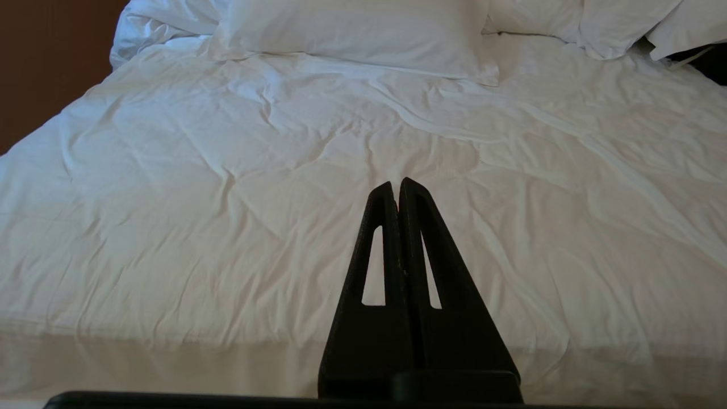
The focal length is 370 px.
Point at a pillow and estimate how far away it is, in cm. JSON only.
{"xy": [417, 36], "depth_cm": 92.9}
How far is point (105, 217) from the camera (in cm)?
58.1
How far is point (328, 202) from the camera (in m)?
0.592
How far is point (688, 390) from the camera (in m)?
0.433
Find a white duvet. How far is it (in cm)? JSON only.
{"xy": [185, 189], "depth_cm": 62.7}
